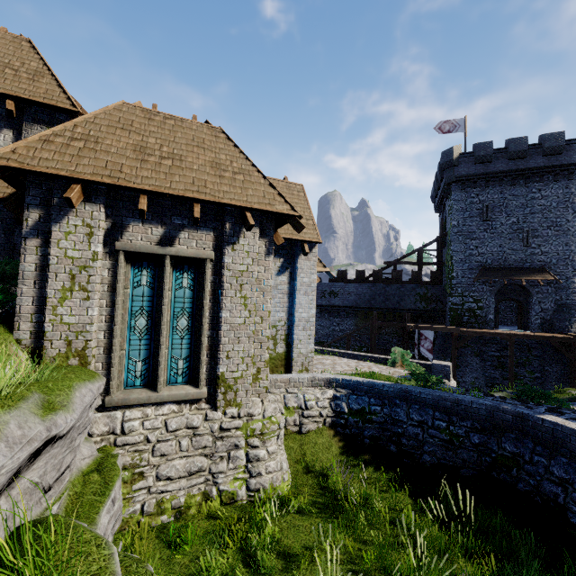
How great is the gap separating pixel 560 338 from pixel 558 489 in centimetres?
2128

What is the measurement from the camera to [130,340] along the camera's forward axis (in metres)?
7.29

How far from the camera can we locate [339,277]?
33719 millimetres

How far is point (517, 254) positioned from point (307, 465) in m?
27.4

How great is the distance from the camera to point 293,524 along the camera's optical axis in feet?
22.8

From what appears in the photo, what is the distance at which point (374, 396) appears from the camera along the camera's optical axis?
10031 mm

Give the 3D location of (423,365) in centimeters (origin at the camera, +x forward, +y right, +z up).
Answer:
(1750, 823, -473)

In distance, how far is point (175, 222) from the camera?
7625 millimetres

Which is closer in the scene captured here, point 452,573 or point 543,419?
point 452,573

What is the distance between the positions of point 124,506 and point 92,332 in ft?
13.1

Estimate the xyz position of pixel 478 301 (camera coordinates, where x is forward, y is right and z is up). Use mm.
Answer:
(26703, 17649, -1293)

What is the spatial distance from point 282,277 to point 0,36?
12.5 m

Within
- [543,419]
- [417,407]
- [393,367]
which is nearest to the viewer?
[543,419]

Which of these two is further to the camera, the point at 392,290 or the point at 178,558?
the point at 392,290

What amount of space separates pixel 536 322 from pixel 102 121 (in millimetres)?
32413

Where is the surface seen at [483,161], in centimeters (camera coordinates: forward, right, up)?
(2645, 1798, 1161)

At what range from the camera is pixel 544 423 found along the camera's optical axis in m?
7.45

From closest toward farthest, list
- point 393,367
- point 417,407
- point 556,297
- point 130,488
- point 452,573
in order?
point 452,573
point 130,488
point 417,407
point 393,367
point 556,297

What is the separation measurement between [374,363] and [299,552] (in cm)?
1295

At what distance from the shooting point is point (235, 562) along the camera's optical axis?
19.3ft

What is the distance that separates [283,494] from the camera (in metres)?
7.97

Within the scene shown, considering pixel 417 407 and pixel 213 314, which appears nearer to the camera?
pixel 213 314

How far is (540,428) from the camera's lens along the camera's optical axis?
24.7ft
